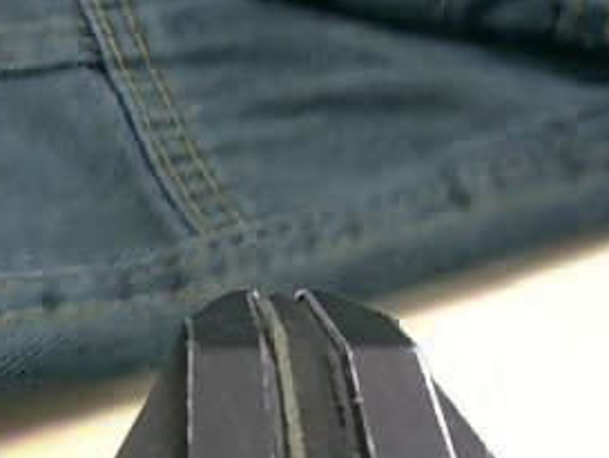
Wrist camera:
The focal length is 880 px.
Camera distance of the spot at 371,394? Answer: 71 millimeters
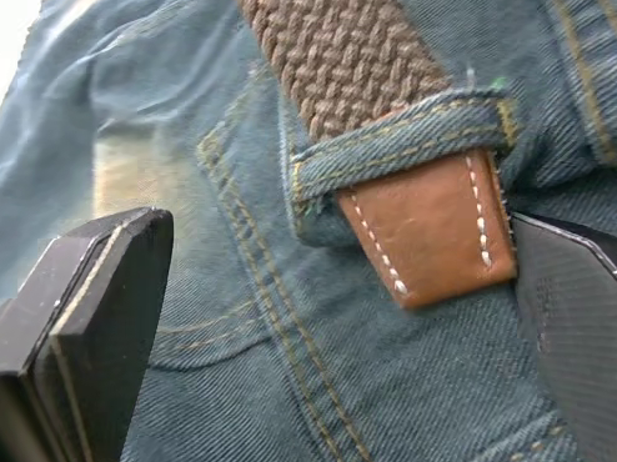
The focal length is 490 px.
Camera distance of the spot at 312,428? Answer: 108 millimeters
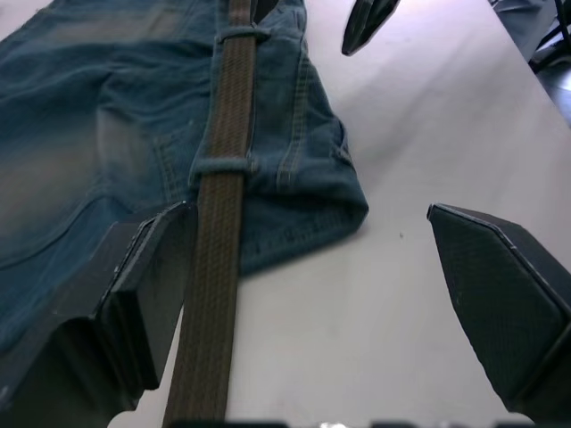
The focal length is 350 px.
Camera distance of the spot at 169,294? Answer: 77 millimeters
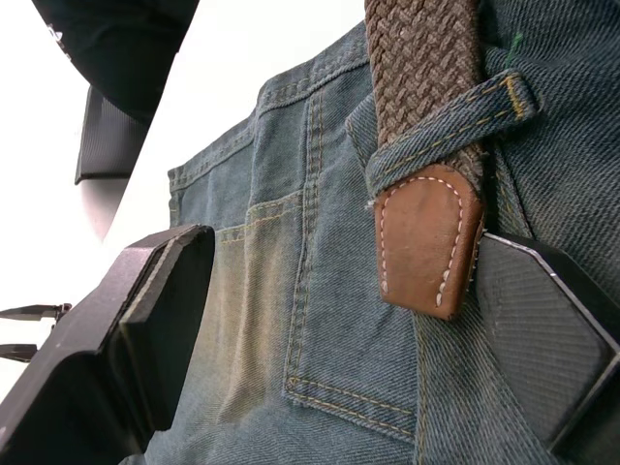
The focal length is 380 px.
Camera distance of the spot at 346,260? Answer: 142 millimeters
